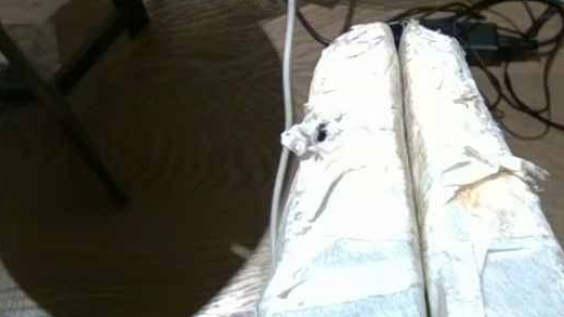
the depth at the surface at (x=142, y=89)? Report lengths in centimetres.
86.7 cm.
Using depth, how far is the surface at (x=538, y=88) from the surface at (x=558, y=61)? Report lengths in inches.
1.8 in.
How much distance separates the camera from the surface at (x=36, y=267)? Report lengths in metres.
0.779 m.
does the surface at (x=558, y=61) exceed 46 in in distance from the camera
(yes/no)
No.
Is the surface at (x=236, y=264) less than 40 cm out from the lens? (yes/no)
No.
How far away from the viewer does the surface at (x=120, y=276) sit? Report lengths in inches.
30.3 in.
